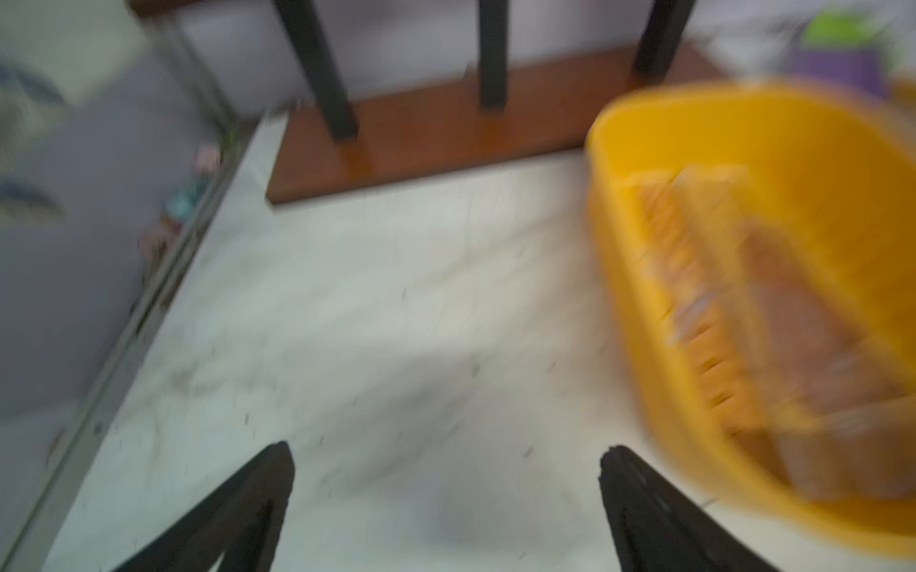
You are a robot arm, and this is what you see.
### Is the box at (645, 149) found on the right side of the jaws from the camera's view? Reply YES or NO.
YES

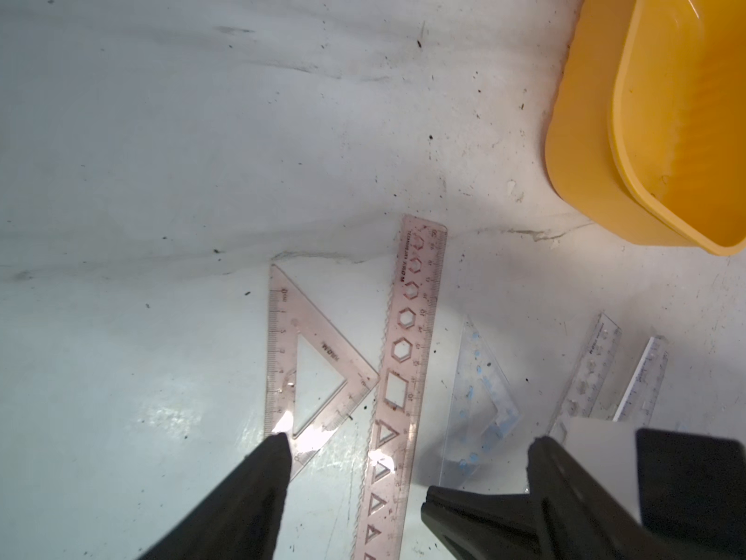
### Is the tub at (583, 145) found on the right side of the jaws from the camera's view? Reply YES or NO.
YES

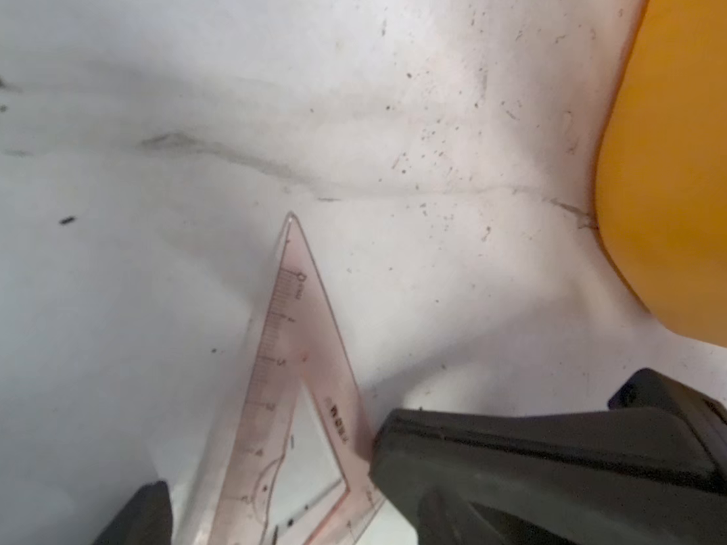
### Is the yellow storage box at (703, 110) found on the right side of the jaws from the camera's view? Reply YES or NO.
YES

